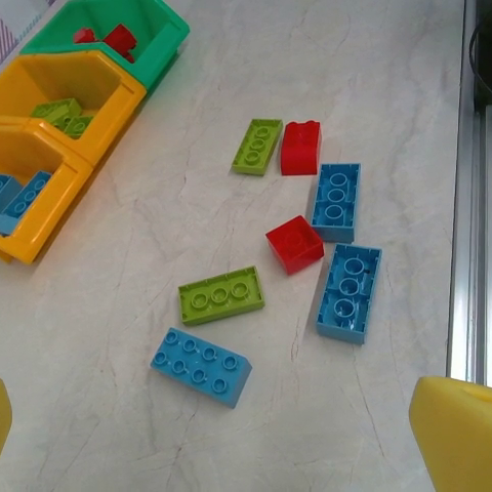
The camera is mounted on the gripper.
Suppose the blue brick seen at (336, 200) stays put and the blue lego seen at (204, 366) gets nudged toward it. Seen from the camera, does the blue lego seen at (204, 366) slide left or right?
right

If this photo were rotated 180 degrees, which side of the blue lego seen at (204, 366) would the blue brick seen at (336, 200) be on: left or right?
left

